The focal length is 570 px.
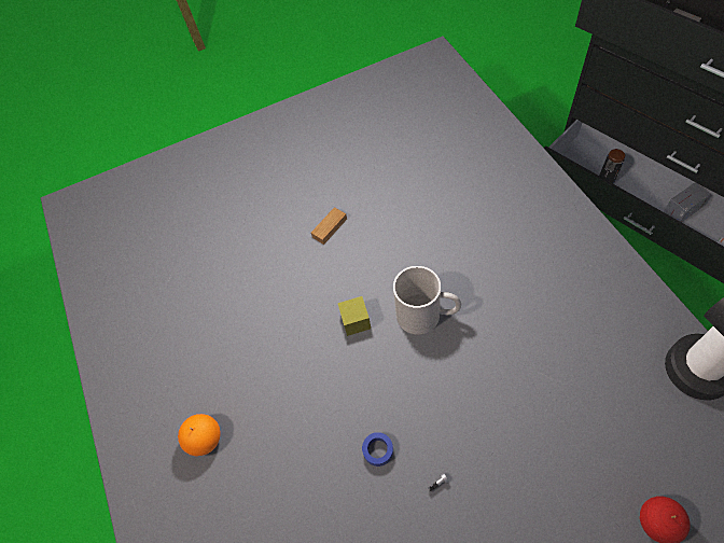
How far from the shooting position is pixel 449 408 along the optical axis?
94.4 cm

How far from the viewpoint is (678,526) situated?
2.536 ft

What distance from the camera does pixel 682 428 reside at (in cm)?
89.1

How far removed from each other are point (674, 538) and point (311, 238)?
2.557 ft

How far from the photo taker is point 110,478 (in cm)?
94.3

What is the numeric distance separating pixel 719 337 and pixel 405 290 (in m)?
0.488

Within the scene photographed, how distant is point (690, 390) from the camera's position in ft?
2.946

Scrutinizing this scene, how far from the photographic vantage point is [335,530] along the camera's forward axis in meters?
0.868

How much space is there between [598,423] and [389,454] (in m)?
0.340

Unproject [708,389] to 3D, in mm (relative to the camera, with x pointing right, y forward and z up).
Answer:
(544, 883, -185)

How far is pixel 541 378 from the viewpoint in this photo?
0.954 meters

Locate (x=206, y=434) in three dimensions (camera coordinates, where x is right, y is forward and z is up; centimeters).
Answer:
(-24.7, 90.8, -26.0)

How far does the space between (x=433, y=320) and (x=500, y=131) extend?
49.7 cm

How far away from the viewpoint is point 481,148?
1.222 meters

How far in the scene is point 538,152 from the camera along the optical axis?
3.940 ft

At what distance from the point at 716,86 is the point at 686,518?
3.720 ft

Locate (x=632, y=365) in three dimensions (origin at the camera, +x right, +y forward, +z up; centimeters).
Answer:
(45.7, 95.0, -15.9)
